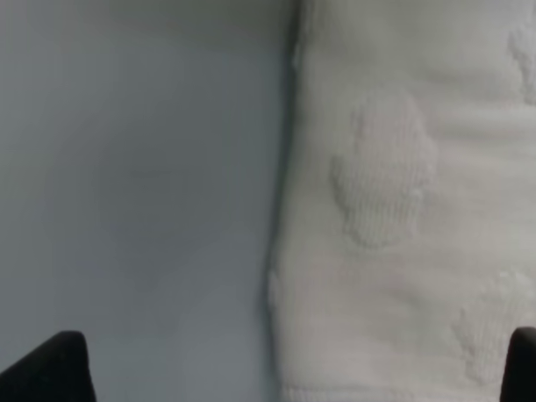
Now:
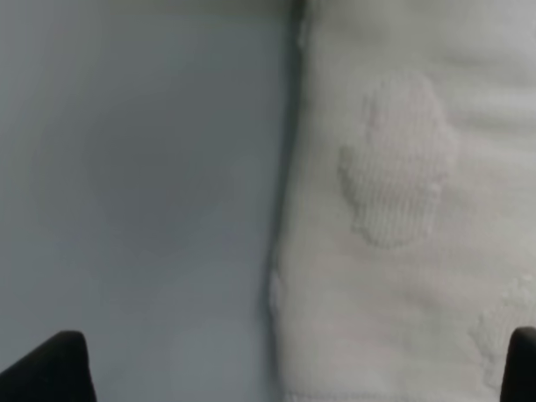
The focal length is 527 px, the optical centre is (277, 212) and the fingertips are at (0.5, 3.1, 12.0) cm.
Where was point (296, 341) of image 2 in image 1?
[292, 336]
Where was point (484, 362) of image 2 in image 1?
[465, 354]
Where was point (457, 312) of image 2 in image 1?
[439, 307]
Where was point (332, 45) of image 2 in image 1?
[324, 64]
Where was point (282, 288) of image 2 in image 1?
[280, 287]
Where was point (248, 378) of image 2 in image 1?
[248, 374]
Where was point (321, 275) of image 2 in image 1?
[315, 274]
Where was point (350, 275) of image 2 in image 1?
[342, 274]
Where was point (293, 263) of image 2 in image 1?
[289, 264]
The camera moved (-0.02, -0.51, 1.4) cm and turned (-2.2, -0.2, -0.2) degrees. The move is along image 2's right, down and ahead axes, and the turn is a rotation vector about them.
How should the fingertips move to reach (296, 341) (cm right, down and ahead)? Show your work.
In image 1: (292, 336)
Lens distortion: small
With the camera's turn undone = (292, 336) rotated by (2.2, 0.2, 0.2) degrees = (293, 315)
Parallax in y = 315 - 341 = -26 px
Pixels from centre = 315 - 212 = 103 px
Depth = (focal length · move down - pixels from centre · move ahead) / parallax = (527 · (-0.51) - 103 · 1.4) / (-26) = (-268.77 - 144.2) / (-26) = -412.97 / (-26) = 15.9 cm
Right of the camera = (x - centre x) · depth / focal length = (296 - 277) · 15.9 / 527 = 0.6 cm
Down from the camera = (y - centre y) · depth / focal length = (341 - 212) · 15.9 / 527 = 3.9 cm
Offset = (right, down, depth) - fingertips = (0.6, 3.9, 15.9) - (0.5, 3.1, 12.0) = (0.1, 0.8, 3.9) cm
Is that point where the fingertips would close? no
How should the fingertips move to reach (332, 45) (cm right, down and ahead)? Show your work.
In image 1: (324, 64)
Lens distortion: small
With the camera's turn undone = (324, 64) rotated by (2.2, 0.2, 0.2) degrees = (327, 42)
Parallax in x = 327 - 332 = -5 px, too small to triangulate
Estimated depth ≈ 15.0 cm
Right of the camera = (x - centre x) · depth / focal length = (332 - 277) · 15.0 / 527 = 1.6 cm
Down from the camera = (y - centre y) · depth / focal length = (45 - 212) · 15.0 / 527 = -4.8 cm
Offset = (right, down, depth) - fingertips = (1.6, -4.8, 15.0) - (0.5, 3.1, 12.0) = (1.1, -7.9, 3.0) cm
Is that point where the fingertips would close? no
